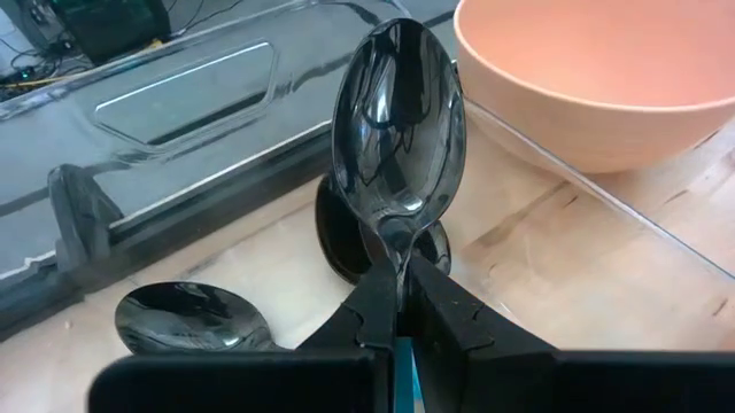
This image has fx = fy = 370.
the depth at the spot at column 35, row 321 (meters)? 0.188 meters
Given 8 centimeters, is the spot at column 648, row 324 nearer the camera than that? no
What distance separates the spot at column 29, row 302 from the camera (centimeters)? 18.3 centimeters
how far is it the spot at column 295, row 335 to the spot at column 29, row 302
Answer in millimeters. 136 millimeters
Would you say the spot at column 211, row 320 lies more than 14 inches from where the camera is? no
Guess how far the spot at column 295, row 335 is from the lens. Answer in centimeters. 17.3 centimeters
